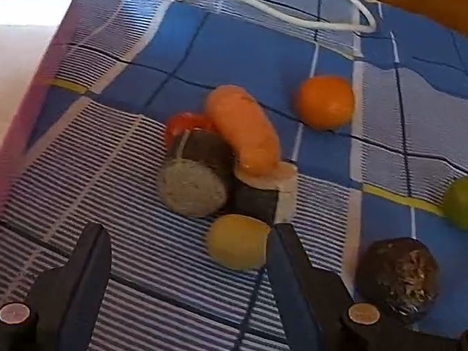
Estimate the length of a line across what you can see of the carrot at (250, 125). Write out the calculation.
Physical span ~ 2.5 cm
Endpoints: (226, 141), (267, 115)
Apparent span = sqrt((267 - 226)**2 + (141 - 115)**2) = 49 px
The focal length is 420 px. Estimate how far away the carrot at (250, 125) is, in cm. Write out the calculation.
Distance = focal length * physical span / apparent span = 420 * 2.5 / 49 = 21.4 cm
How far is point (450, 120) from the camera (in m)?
0.292
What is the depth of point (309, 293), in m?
0.082
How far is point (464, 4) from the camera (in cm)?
42.8
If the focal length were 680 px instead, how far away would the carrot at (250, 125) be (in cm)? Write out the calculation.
Distance = focal length * physical span / apparent span = 680 * 2.5 / 49 = 34.7 cm
